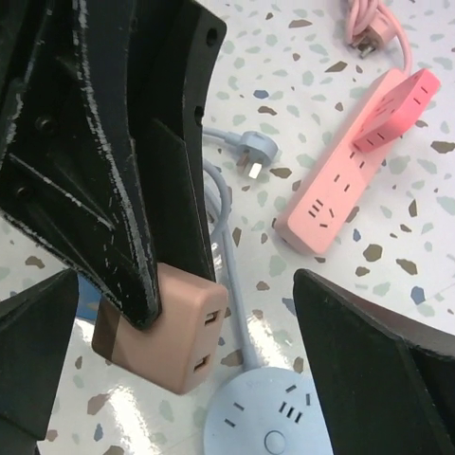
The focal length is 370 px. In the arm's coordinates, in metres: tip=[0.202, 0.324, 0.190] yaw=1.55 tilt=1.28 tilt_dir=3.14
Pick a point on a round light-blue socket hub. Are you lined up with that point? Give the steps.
Round light-blue socket hub: pixel (266, 427)
Spot straight below the gripper: (185, 278)
Offset right in the picture ≈ 0.049 m
Offset up in the picture ≈ -0.065 m
Picture right, in the arm's axes = (cos(yaw), sin(yaw)) = (cos(1.55), sin(1.55)) = (0.021, 1.000)
Picture up, in the arm's axes = (-sin(yaw), cos(yaw)) = (-1.000, 0.021)
Move = offset right * picture right + offset up * picture up = 0.049 * (0.021, 1.000) + (-0.065) * (-1.000, 0.021) = (0.066, 0.048) m
New position = tip + move = (0.202, 0.324) + (0.066, 0.048) = (0.268, 0.372) m
Length of the move = sqrt(0.066^2 + 0.048^2) = 0.082 m
Lined up (within 0.02 m)? 0.082 >= 0.02, so no
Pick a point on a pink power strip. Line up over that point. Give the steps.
Pink power strip: pixel (352, 185)
Spot straight below the gripper: (185, 278)
Offset right in the picture ≈ 0.135 m
Offset up in the picture ≈ 0.123 m
Picture right, in the arm's axes = (cos(yaw), sin(yaw)) = (cos(1.55), sin(1.55)) = (0.021, 1.000)
Picture up, in the arm's axes = (-sin(yaw), cos(yaw)) = (-1.000, 0.021)
Move = offset right * picture right + offset up * picture up = 0.135 * (0.021, 1.000) + 0.123 * (-1.000, 0.021) = (-0.120, 0.138) m
New position = tip + move = (0.202, 0.324) + (-0.120, 0.138) = (0.082, 0.462) m
Length of the move = sqrt((-0.120)^2 + 0.138^2) = 0.183 m
Lined up before the move (within 0.02 m)? 0.183 >= 0.02, so no
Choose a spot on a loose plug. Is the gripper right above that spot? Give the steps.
Loose plug: pixel (243, 156)
Spot straight below the gripper: (185, 278)
Offset right in the picture ≈ 0.044 m
Offset up in the picture ≈ 0.160 m
Picture right, in the arm's axes = (cos(yaw), sin(yaw)) = (cos(1.55), sin(1.55)) = (0.021, 1.000)
Picture up, in the arm's axes = (-sin(yaw), cos(yaw)) = (-1.000, 0.021)
Move = offset right * picture right + offset up * picture up = 0.044 * (0.021, 1.000) + 0.160 * (-1.000, 0.021) = (-0.159, 0.047) m
New position = tip + move = (0.202, 0.324) + (-0.159, 0.047) = (0.043, 0.371) m
Length of the move = sqrt((-0.159)^2 + 0.047^2) = 0.166 m
Lined up (within 0.02 m)? 0.166 >= 0.02, so no
